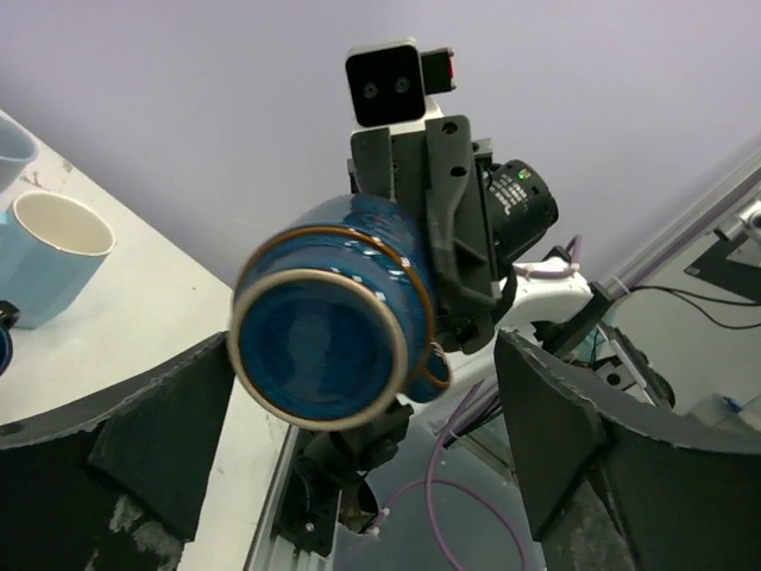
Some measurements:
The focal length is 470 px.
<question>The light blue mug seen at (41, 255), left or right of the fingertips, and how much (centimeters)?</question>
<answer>left 27.6 centimeters</answer>
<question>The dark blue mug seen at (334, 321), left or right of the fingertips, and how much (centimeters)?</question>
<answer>left 0.6 centimeters</answer>
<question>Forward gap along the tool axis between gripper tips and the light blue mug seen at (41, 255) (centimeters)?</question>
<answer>19.4 centimeters</answer>
